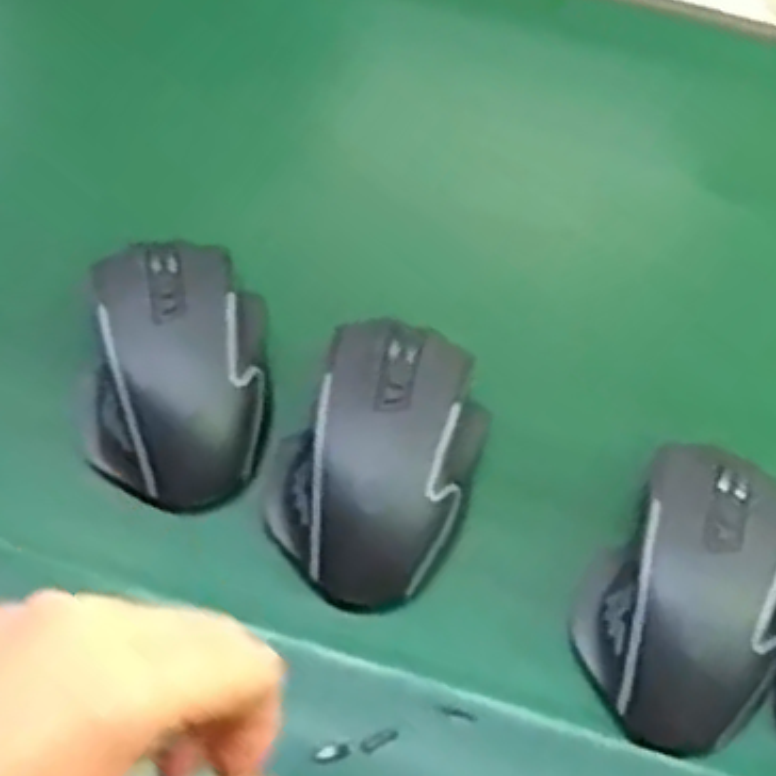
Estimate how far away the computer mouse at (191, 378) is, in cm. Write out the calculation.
Endpoints: (180, 241), (180, 513)
Actual span ≈ 10.8 cm
Span in pixels = 513 - 241 = 272 px
Focal length ≈ 1280 px
Distance from the camera = focal length * actual span / span in pixels = 1280 * 10.8 / 272 = 50.8 cm
